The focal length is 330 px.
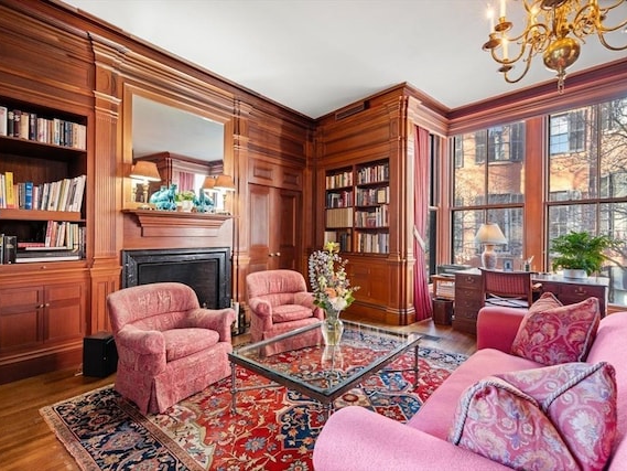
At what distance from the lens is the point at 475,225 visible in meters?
5.07

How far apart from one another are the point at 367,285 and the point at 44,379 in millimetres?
3659

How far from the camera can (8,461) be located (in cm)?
183

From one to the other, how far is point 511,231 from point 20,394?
5.68 m

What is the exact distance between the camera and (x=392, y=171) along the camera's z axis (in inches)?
175

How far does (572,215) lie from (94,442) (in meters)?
5.37

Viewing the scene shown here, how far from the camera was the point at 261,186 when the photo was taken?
15.9 feet

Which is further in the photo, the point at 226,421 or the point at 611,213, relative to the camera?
the point at 611,213

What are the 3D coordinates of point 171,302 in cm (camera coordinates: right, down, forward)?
(-123, 58, 290)

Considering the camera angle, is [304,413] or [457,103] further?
[457,103]

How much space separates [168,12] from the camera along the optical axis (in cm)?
290

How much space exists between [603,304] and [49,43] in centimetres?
572

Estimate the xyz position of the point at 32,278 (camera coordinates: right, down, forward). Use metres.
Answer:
(-2.40, 0.37, 2.92)

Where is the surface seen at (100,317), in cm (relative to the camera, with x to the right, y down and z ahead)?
(-204, 79, 325)

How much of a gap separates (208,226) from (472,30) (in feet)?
11.4

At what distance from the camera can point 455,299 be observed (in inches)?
165

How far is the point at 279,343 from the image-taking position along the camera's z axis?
8.01ft

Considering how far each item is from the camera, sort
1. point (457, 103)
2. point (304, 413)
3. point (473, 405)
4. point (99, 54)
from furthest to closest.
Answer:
point (457, 103) → point (99, 54) → point (304, 413) → point (473, 405)

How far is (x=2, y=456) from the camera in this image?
1.88m

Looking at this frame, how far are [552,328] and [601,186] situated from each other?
3.29m

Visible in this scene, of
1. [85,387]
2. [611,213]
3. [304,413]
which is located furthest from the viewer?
[611,213]

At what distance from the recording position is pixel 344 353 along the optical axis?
2.33 m

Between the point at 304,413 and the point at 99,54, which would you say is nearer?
the point at 304,413
